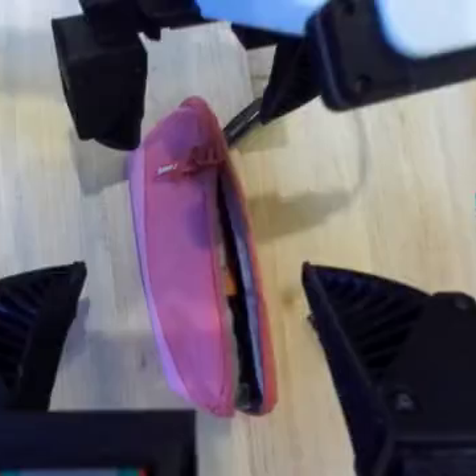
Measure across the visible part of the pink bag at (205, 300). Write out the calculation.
Real size ≈ 21.3 cm
Edge pixels: (172, 113), (226, 415)
Size in the image = √((226 − 172)² + (415 − 113)²) = 307 px
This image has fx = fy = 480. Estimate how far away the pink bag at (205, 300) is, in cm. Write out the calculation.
Distance from the camera = focal length × real size / size in the image = 480 × 21.3 / 307 = 33.3 cm
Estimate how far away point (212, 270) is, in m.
0.313
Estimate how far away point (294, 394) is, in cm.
40.0
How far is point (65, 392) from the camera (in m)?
0.365
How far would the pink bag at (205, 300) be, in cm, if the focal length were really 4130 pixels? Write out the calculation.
Distance from the camera = focal length × real size / size in the image = 4130 × 21.3 / 307 = 286.5 cm
